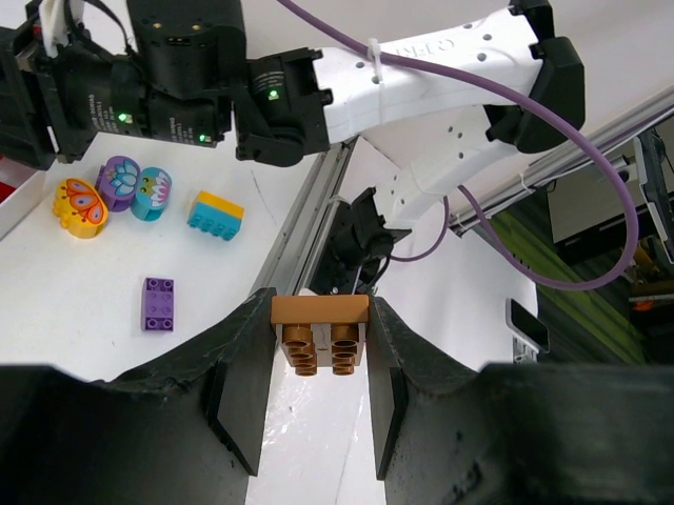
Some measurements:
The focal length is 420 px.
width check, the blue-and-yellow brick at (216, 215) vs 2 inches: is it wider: yes
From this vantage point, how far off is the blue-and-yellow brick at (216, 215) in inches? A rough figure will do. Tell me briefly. About 21 inches.
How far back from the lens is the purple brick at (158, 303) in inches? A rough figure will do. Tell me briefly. Estimated at 18 inches.
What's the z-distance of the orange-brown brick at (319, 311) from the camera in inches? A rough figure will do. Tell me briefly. 5 inches.
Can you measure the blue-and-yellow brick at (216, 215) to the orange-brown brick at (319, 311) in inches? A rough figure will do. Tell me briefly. 18 inches
